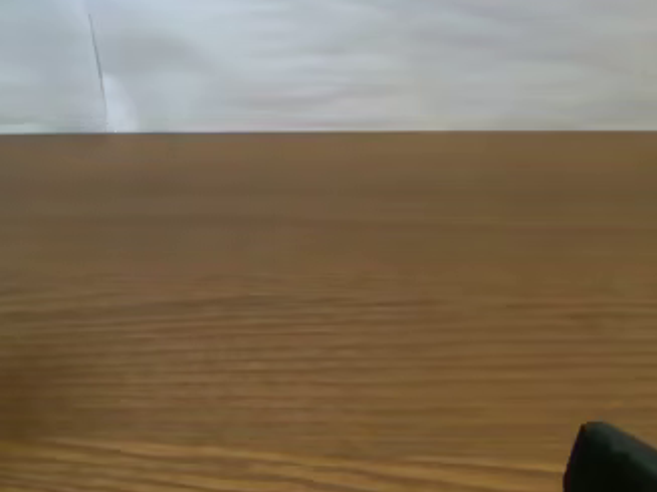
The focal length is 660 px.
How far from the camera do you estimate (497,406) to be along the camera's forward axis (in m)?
0.34

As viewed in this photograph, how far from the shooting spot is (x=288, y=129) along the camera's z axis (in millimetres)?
635

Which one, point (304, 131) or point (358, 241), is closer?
point (358, 241)

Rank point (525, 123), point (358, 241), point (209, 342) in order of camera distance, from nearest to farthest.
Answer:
point (209, 342), point (358, 241), point (525, 123)

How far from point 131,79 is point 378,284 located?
13.19 inches

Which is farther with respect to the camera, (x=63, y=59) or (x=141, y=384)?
(x=63, y=59)

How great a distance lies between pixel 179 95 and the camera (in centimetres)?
61.7

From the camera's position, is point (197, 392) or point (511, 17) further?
point (511, 17)

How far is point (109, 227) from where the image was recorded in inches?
19.17

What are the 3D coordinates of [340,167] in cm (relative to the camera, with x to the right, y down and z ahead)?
(0.8, -6.7, 57.4)

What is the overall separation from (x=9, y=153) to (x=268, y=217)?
285 millimetres

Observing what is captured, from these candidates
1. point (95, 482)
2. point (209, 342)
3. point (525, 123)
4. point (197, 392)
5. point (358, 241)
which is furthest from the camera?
point (525, 123)

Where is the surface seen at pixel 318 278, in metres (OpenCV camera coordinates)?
(-0.008, 0.021, 0.436)

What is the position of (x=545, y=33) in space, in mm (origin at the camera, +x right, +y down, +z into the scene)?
(182, -182, 589)

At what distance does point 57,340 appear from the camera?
1.236 feet

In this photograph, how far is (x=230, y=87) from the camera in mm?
612

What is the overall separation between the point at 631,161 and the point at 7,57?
0.57m

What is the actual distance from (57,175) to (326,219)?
0.814ft

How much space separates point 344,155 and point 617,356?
294mm

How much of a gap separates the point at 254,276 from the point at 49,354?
14.0 centimetres

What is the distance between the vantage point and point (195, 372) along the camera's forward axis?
1.178 ft

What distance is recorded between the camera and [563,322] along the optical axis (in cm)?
40.3

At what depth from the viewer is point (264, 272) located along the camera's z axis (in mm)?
442
